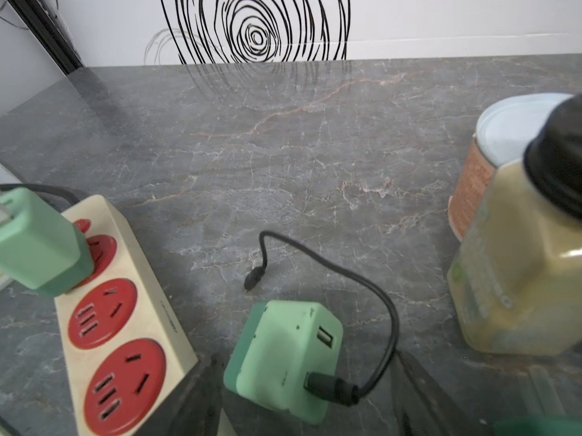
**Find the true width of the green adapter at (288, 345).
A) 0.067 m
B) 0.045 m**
B

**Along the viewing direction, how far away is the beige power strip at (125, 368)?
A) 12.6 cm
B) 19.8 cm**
A

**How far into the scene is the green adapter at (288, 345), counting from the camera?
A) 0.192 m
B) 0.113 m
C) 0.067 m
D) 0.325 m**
B

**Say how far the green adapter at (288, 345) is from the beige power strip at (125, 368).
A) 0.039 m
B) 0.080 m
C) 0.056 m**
B

